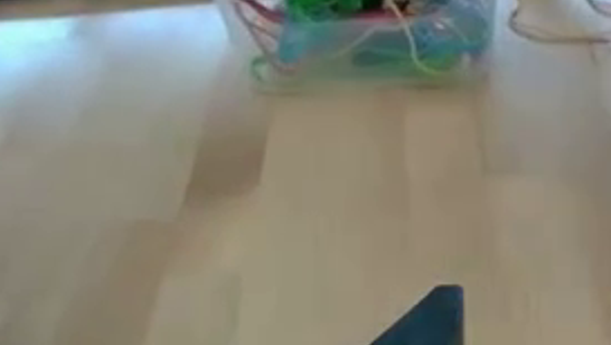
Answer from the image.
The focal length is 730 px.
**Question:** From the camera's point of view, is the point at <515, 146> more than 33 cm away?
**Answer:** Yes.

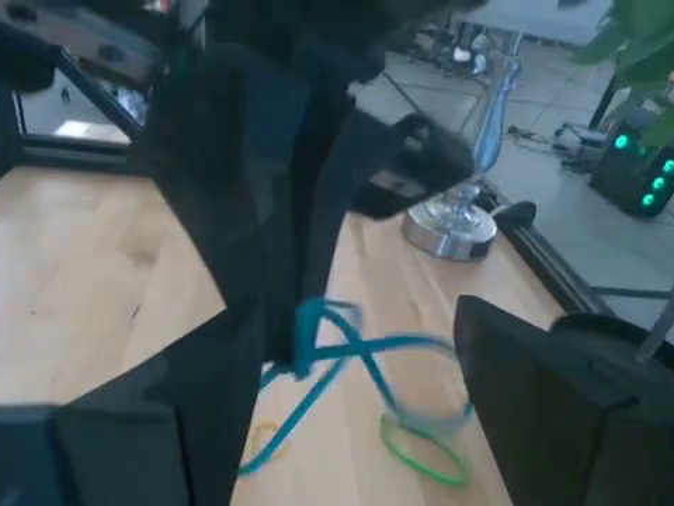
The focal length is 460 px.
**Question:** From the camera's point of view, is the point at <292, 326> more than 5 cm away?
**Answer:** Yes.

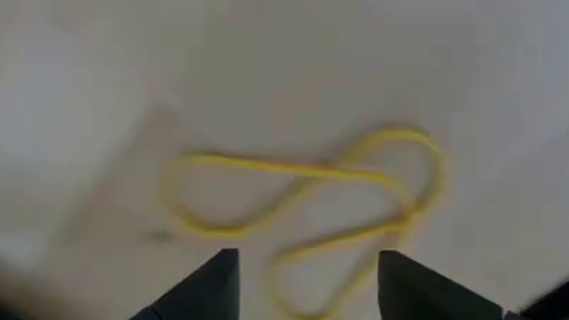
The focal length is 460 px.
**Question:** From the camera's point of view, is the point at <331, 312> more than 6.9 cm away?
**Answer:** Yes.

